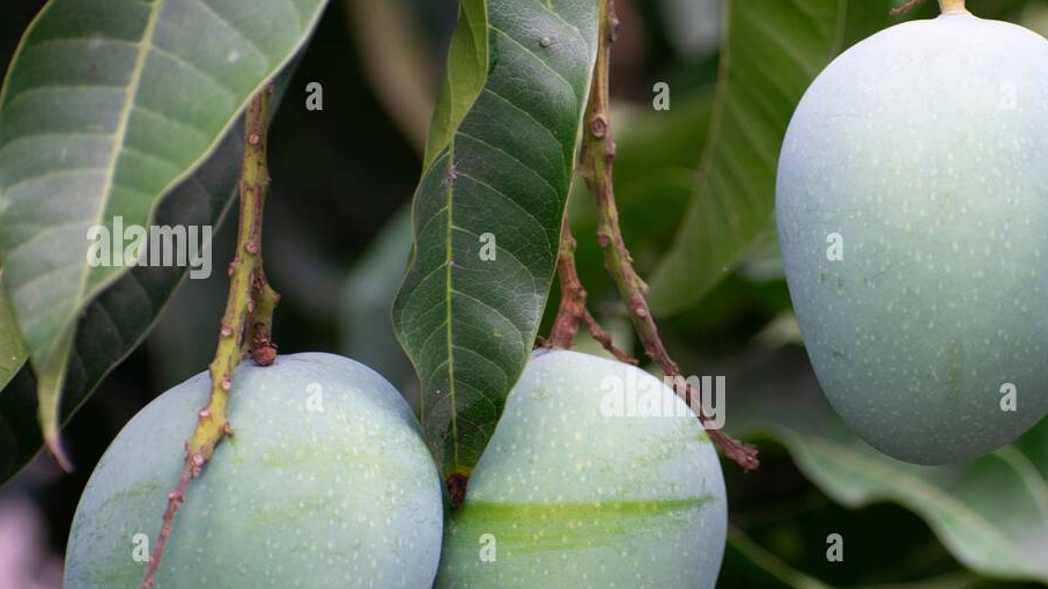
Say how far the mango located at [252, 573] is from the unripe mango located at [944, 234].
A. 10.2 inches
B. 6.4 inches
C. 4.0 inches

B. 6.4 inches

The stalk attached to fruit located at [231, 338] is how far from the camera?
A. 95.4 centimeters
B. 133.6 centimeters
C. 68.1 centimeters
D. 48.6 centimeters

D. 48.6 centimeters

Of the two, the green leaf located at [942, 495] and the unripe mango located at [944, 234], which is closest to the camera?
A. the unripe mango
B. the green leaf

A. the unripe mango

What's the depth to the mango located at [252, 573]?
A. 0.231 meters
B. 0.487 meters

B. 0.487 meters

